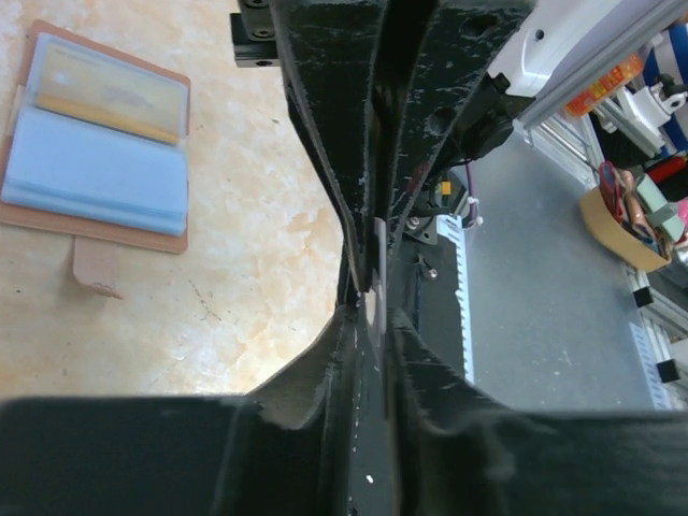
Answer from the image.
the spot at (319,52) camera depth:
9.8 cm
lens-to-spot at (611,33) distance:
65.6 cm
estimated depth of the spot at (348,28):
9.1 cm
